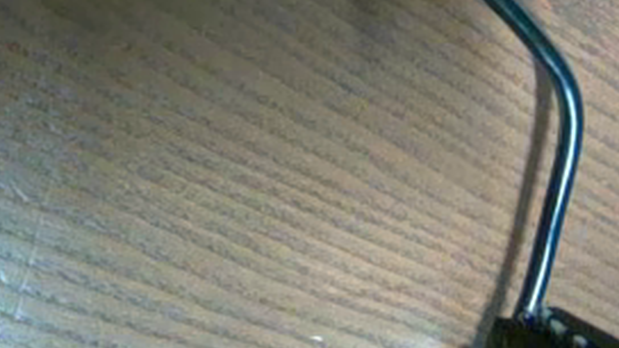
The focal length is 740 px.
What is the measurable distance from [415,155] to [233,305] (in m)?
0.048

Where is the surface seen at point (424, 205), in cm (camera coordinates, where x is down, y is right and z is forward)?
(0.6, 2.3, 16.5)

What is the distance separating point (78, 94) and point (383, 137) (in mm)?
64

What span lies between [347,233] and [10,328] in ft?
0.225

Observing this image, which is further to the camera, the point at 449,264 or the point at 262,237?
the point at 449,264

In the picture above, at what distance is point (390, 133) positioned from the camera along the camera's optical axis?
154 mm

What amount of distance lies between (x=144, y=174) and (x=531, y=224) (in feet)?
0.317

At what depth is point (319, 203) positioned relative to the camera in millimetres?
150

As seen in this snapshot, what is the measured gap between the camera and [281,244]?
0.487 ft

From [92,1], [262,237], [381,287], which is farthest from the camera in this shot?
[381,287]

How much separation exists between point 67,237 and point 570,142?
4.51 inches

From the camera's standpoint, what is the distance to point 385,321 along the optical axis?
0.557ft

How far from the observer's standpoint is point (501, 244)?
0.181m

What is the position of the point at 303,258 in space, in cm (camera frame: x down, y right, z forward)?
(1.6, -0.2, 15.3)

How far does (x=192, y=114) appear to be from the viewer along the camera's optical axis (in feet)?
0.424

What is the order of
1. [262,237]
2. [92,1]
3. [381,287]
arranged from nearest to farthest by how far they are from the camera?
[92,1]
[262,237]
[381,287]

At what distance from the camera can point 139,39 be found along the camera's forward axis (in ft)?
0.392

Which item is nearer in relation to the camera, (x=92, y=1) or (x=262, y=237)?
(x=92, y=1)

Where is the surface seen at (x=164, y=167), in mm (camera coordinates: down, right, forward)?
(-1, -26, 130)

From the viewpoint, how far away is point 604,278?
204mm

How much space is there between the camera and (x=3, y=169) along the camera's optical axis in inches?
4.49

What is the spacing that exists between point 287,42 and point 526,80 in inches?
2.38
